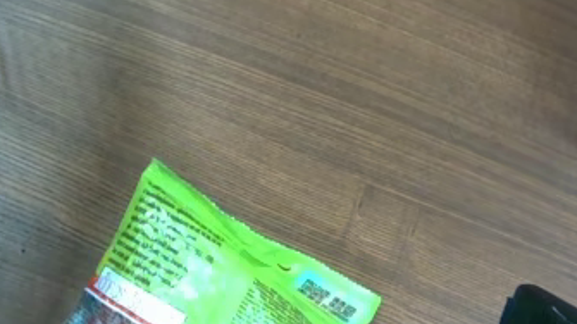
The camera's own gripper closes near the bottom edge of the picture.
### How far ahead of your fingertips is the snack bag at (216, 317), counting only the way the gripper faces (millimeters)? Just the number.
130

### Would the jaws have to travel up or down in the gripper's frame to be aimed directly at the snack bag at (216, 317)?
down

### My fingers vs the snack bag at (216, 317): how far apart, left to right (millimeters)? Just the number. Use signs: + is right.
-4

